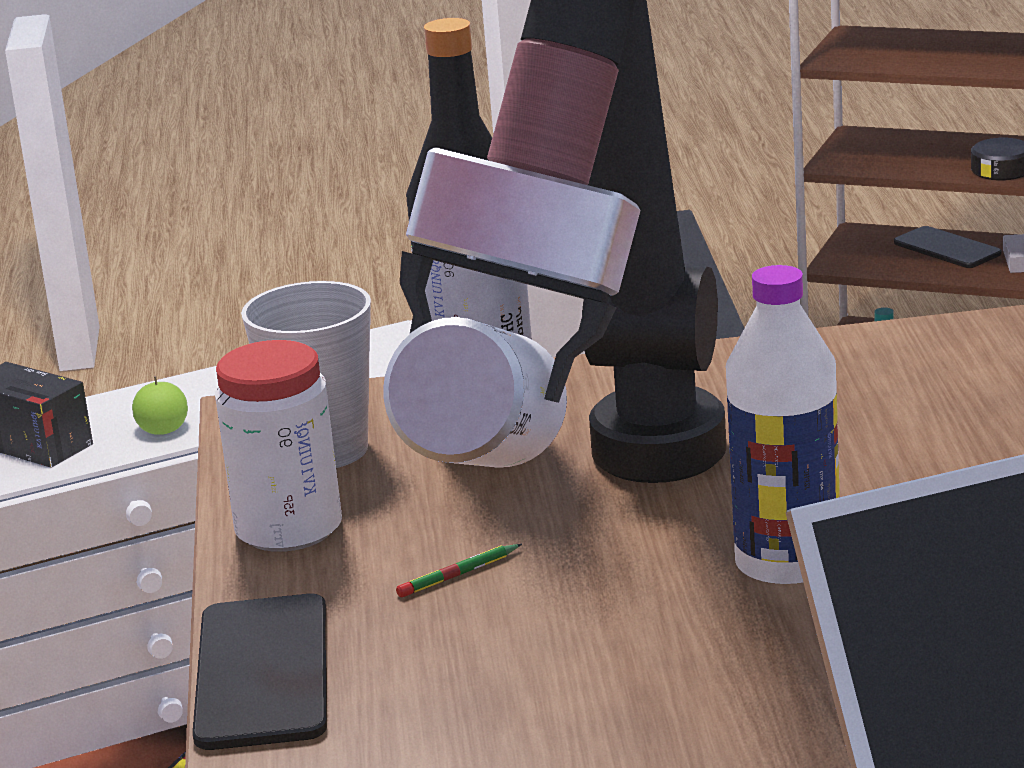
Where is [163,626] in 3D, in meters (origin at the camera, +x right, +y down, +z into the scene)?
(-0.382, 0.266, 2.796)

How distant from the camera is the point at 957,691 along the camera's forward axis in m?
1.263

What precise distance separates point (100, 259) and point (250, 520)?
2.837m

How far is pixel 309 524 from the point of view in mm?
1649

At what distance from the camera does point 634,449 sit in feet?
5.558

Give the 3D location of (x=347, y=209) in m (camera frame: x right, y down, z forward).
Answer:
(-0.293, -0.311, 4.543)

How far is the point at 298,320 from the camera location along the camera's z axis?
178.8cm

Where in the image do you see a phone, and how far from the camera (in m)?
(261, 672), 1.507 m

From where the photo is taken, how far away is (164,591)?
109.48 inches

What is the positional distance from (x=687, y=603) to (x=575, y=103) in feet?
1.229

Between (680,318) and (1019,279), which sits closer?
(680,318)

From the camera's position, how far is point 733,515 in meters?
1.582

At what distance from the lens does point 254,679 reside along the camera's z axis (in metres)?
1.500

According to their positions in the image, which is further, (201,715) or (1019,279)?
(1019,279)

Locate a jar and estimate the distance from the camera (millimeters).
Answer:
[277, 445], 1621 millimeters

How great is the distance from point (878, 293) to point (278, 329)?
2.355 m

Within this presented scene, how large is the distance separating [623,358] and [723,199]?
2787 millimetres

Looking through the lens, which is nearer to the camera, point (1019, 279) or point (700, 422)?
point (700, 422)

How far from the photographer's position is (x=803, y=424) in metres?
1.524
